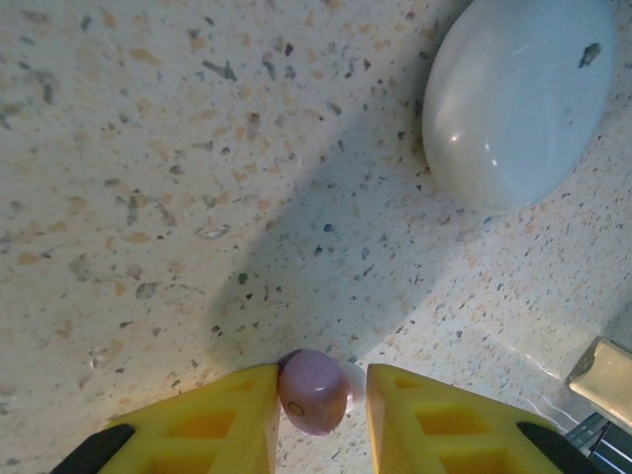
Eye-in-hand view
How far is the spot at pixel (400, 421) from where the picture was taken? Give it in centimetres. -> Depth: 6.4 cm.
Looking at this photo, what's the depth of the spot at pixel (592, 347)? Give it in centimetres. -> The spot at pixel (592, 347) sits about 24.2 cm away.
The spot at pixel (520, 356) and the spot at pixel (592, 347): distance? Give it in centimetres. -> The distance is about 10.0 cm.
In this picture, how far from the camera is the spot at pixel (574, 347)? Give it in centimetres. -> Looks like 22.4 cm.
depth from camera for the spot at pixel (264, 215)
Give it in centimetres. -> It's roughly 7.3 cm from the lens.
